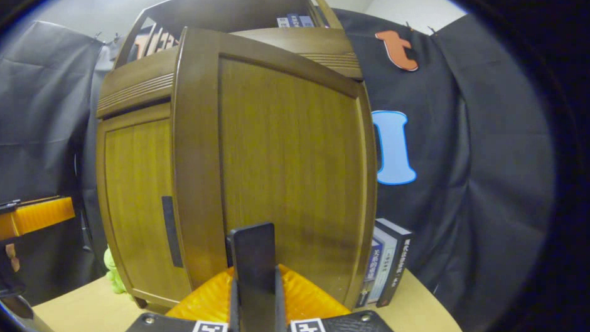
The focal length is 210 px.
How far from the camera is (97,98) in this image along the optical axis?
0.49m

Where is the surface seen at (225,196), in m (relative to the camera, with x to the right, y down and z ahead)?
(-0.054, 0.027, 0.147)

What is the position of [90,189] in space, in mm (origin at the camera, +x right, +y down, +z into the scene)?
(-769, 80, 461)

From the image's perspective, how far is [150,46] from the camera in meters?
0.44

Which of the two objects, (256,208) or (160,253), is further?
(160,253)

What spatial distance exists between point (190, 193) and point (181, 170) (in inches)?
0.80

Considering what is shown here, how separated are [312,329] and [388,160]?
0.68 metres

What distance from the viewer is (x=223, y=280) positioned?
106mm

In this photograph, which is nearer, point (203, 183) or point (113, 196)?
point (203, 183)

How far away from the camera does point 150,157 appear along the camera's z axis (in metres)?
0.28

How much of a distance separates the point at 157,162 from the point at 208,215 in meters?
0.23

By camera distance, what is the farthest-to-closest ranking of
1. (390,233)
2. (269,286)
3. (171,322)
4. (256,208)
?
(390,233)
(256,208)
(269,286)
(171,322)

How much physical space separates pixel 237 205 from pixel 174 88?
0.12 m

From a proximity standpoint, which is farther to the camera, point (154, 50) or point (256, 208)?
point (154, 50)

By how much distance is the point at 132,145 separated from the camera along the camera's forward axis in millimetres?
278

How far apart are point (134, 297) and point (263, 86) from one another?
63.1 centimetres

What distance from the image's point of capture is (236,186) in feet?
0.51

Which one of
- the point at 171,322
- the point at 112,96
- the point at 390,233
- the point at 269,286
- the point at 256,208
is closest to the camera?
the point at 171,322

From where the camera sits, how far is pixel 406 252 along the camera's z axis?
389 mm

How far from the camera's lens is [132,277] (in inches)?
11.11

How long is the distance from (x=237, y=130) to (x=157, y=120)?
8.79 inches

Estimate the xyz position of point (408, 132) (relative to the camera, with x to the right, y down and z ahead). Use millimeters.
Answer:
(426, -149, 656)

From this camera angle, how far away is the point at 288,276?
0.402ft
